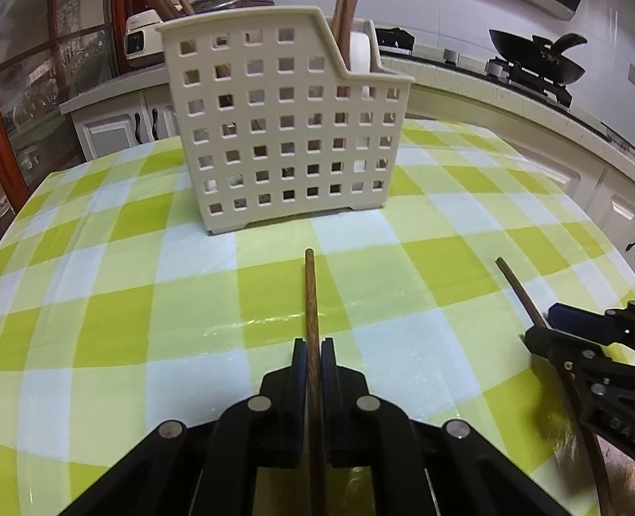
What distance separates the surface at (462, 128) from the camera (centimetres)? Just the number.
42.3

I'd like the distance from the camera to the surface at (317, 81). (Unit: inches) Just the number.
5.6

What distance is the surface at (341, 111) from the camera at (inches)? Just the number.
6.3

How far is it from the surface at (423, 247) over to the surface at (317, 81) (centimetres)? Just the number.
13.2

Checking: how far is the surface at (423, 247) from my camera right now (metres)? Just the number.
0.198

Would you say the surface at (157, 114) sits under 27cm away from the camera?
no

